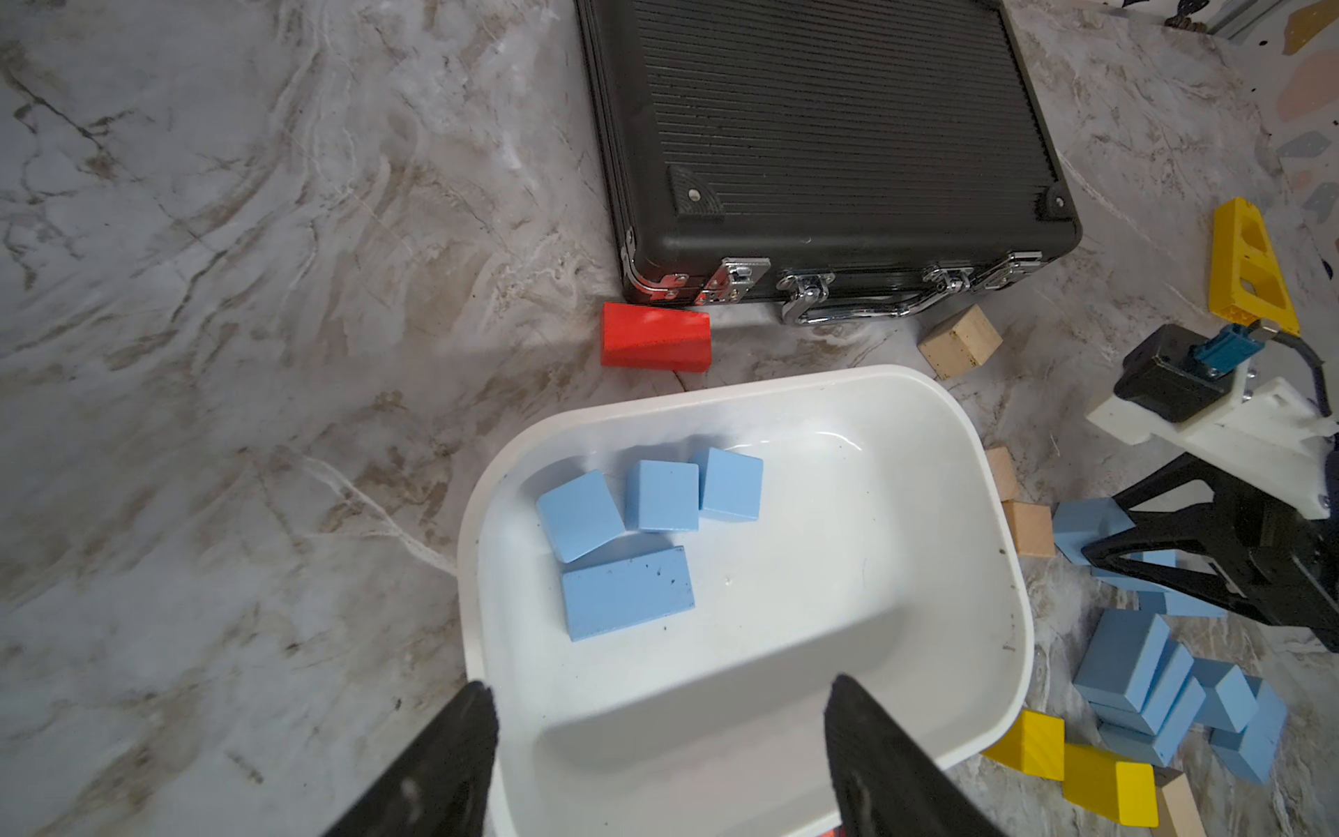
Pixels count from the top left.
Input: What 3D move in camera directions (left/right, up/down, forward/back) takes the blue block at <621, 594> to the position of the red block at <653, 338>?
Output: 1.4cm right / 11.7cm up / 3.3cm forward
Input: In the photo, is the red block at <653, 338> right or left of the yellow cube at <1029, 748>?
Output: left
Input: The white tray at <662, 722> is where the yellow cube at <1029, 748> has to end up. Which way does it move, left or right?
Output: left
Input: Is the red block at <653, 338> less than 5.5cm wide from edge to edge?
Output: yes
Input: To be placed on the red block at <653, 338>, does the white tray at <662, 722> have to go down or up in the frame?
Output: up
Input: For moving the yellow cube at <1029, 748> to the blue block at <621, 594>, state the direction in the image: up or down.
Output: up
